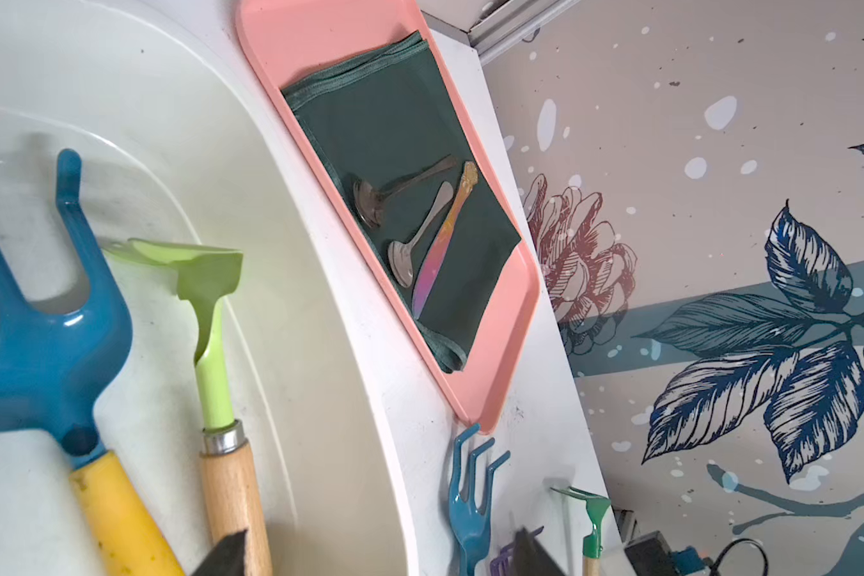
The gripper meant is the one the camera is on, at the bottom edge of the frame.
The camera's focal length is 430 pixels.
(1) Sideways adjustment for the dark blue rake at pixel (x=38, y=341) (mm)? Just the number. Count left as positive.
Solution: +131
